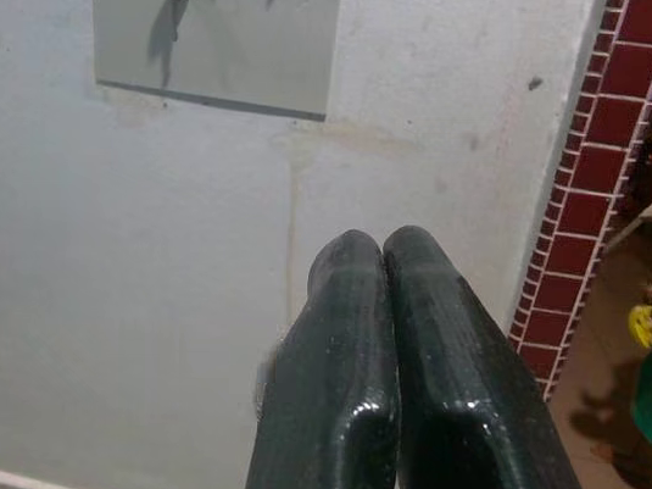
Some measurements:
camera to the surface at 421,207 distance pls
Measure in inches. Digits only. 24.6
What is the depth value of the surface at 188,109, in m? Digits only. 0.630
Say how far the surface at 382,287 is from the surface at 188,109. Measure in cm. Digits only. 61.3
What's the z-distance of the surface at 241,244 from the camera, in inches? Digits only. 27.2
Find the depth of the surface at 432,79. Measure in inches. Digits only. 22.3
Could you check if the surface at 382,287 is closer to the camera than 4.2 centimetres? No
